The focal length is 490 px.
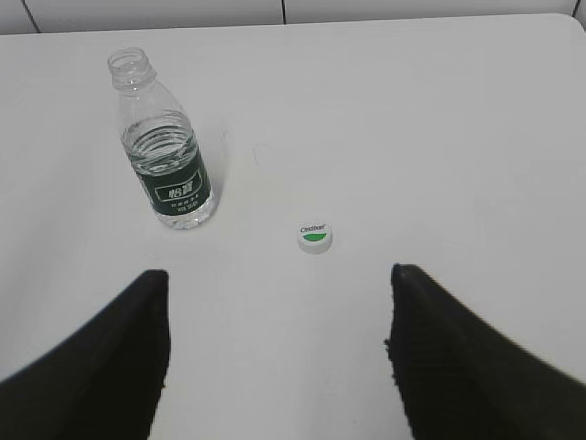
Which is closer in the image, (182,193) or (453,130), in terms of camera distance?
(182,193)

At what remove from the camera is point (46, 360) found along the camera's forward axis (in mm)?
81

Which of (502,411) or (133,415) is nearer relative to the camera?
(502,411)

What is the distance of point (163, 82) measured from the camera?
2.083 ft

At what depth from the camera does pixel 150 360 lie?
105 millimetres

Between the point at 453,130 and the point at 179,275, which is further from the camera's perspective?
the point at 453,130

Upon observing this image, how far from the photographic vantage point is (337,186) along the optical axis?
0.490m

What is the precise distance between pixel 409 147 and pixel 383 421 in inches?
11.15

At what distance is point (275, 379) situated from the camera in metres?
0.366

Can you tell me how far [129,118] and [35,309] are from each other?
186mm

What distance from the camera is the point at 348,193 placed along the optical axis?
1.583 feet

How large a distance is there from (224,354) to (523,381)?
13.01 inches

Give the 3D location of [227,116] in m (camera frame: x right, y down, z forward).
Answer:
(-0.078, -0.123, 0.580)

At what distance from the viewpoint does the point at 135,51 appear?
0.353 m

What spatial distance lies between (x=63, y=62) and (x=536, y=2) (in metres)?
0.667

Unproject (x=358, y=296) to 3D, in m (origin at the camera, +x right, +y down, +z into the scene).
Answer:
(0.054, 0.063, 0.406)

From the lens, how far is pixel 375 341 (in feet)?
1.245

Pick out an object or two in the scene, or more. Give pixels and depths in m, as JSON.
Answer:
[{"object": "bottle", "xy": [161, 141], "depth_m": 0.390}, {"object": "cap", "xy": [315, 237], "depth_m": 0.434}]
